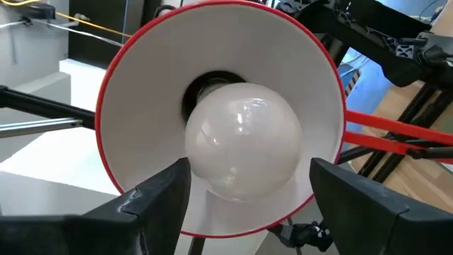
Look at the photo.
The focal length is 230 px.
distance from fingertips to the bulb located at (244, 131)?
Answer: Approximately 1.8 centimetres
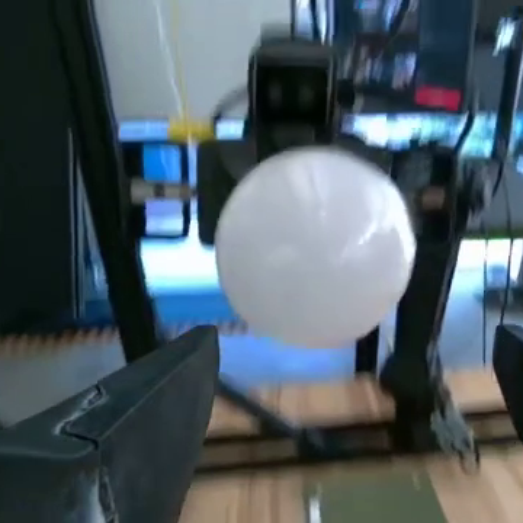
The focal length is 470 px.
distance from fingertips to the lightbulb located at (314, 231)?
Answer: Approximately 3.2 centimetres
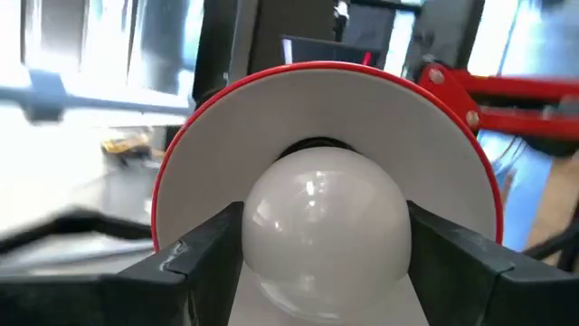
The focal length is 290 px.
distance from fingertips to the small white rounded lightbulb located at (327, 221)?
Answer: Approximately 2.5 centimetres
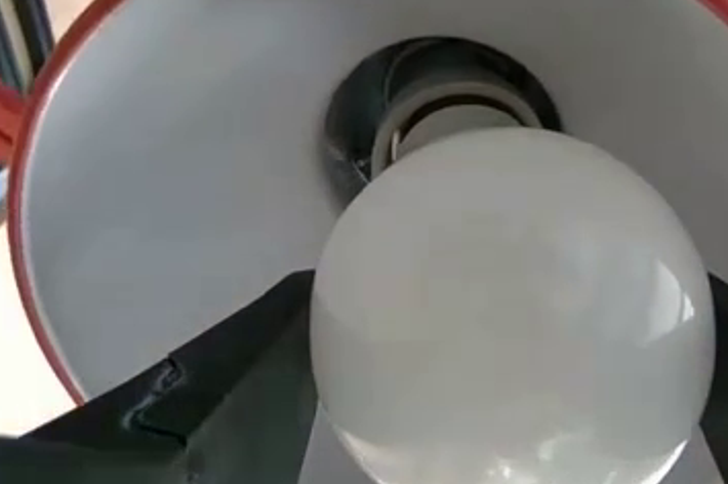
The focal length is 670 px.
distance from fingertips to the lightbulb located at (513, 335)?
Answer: Approximately 2.7 centimetres
